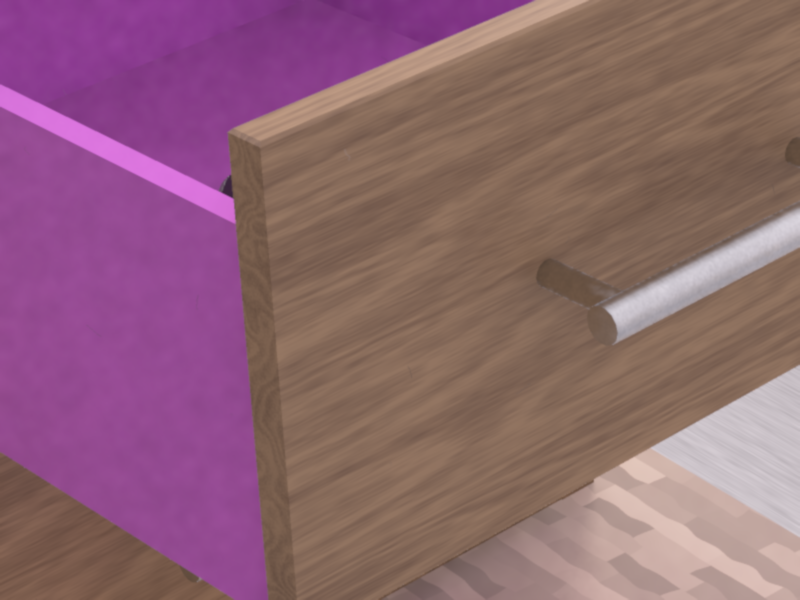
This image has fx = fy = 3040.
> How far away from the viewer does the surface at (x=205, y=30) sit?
The depth of the surface at (x=205, y=30) is 110.1 centimetres.
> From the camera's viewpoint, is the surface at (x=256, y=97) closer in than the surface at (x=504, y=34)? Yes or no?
No.
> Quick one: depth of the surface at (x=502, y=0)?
The camera sees the surface at (x=502, y=0) at a depth of 104.7 centimetres.
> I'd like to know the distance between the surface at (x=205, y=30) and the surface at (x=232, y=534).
As the crow flies, the surface at (x=205, y=30) to the surface at (x=232, y=534) is 35.5 centimetres.
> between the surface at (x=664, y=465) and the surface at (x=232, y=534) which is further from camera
Seen from the camera, of the surface at (x=664, y=465) and the surface at (x=232, y=534) the further one is the surface at (x=664, y=465).
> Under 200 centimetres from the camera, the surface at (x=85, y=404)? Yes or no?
Yes.
